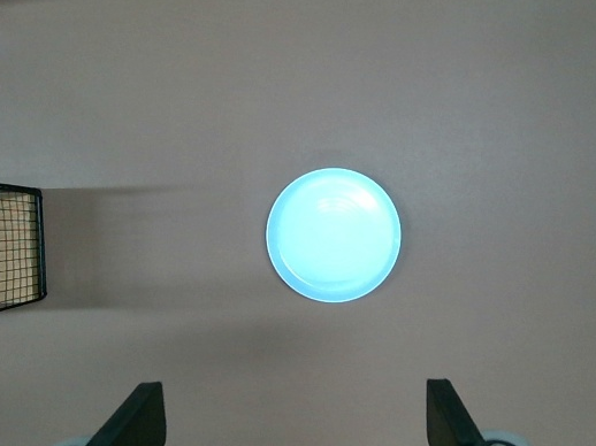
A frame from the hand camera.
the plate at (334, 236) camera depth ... 625mm
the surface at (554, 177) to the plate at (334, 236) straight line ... 321mm
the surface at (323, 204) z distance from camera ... 625mm
